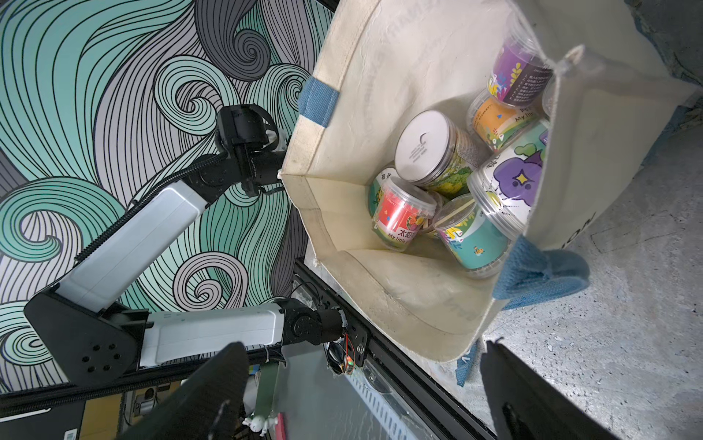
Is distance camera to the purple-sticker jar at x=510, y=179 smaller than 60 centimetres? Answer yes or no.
yes

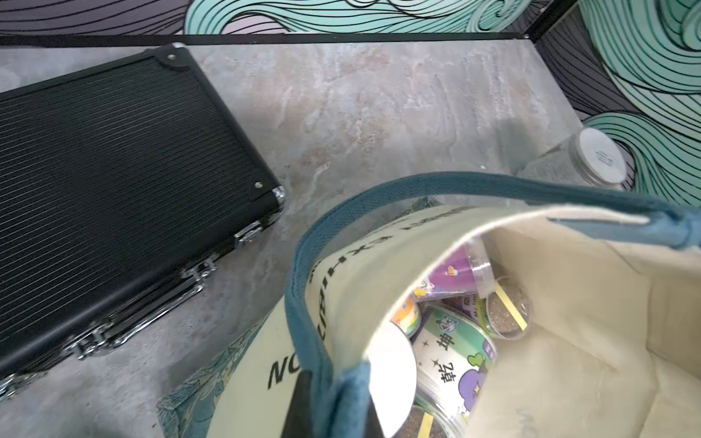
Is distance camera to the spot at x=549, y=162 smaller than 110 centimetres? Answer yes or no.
yes

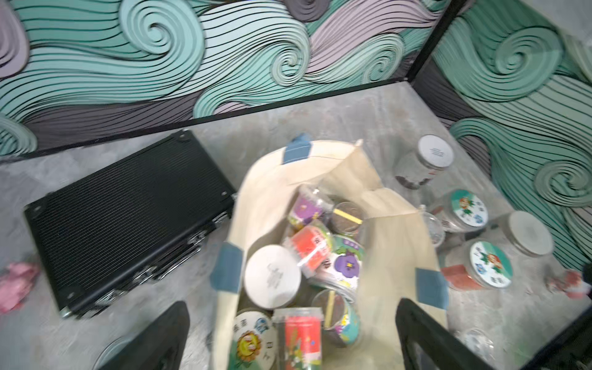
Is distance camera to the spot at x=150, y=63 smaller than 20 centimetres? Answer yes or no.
no

